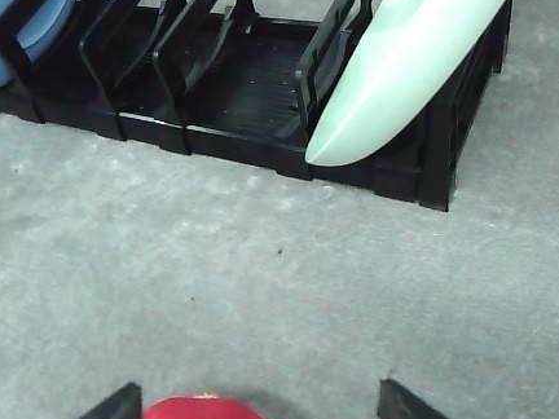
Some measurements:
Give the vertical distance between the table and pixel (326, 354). 0.000 meters
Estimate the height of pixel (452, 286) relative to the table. 0.000 meters
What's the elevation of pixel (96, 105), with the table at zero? 0.026 meters
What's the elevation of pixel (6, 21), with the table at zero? 0.076 meters
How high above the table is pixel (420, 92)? 0.105 meters
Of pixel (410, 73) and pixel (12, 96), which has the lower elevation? Pixel (12, 96)
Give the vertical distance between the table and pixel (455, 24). 0.129 meters
